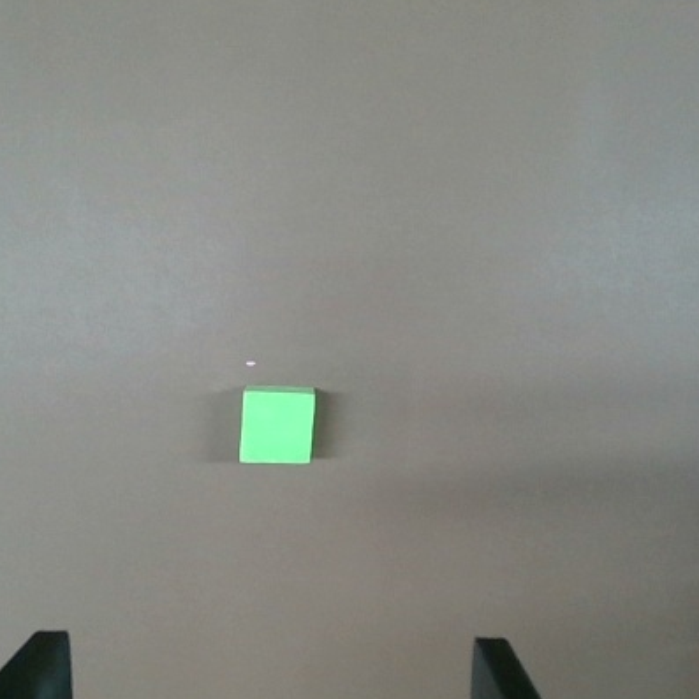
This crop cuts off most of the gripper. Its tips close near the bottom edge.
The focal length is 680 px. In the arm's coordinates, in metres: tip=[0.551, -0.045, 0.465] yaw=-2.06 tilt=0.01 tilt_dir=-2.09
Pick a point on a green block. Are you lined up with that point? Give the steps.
Green block: pixel (277, 434)
Where the gripper would land: (297, 445)
Error right in the picture ≈ -0.017 m
Error up in the picture ≈ 0.010 m
Picture right, in the arm's axes = (cos(yaw), sin(yaw)) = (cos(-2.06), sin(-2.06)) = (-0.470, -0.883)
Picture up, in the arm's axes = (-sin(yaw), cos(yaw)) = (0.883, -0.470)
Move = error right × picture right + error up × picture up = -0.017 × (-0.470, -0.883) + 0.010 × (0.883, -0.470) = (0.017, 0.010) m
Target = tip + move = (0.551, -0.045) + (0.017, 0.010) = (0.568, -0.035) m
Distance to move = √(0.017² + 0.010²) = 0.01972 m
Lined up (within 0.02 m)? 0.01972 < 0.02, so yes
